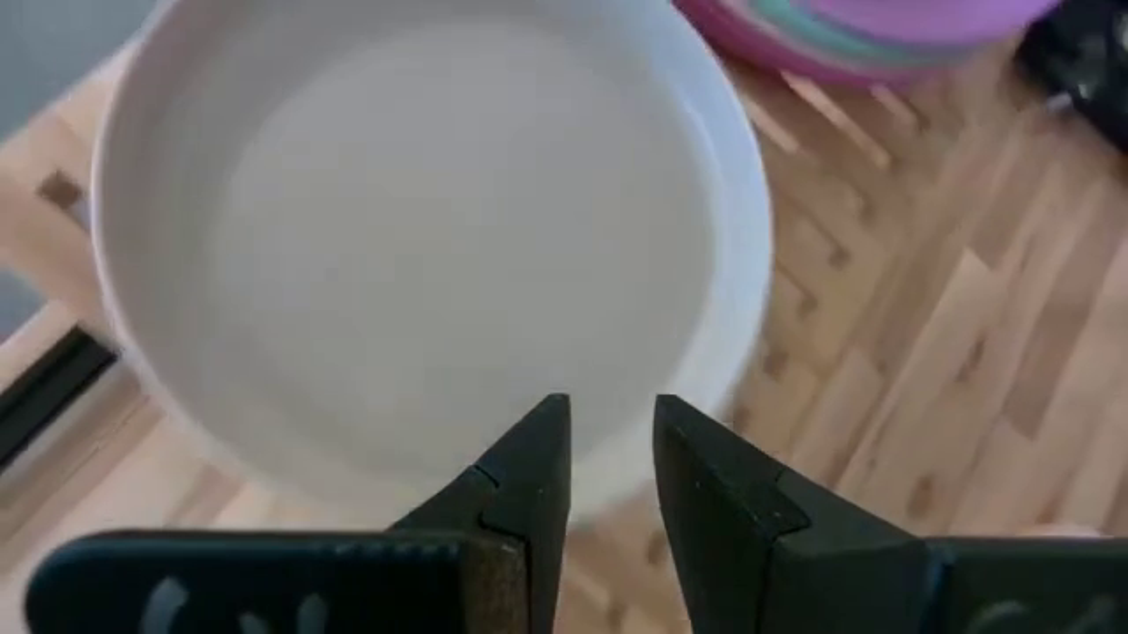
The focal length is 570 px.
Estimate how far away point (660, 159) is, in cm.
18.9
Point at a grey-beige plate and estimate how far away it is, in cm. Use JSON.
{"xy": [423, 228], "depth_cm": 17.0}
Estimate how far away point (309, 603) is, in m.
0.036
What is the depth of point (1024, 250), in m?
0.487
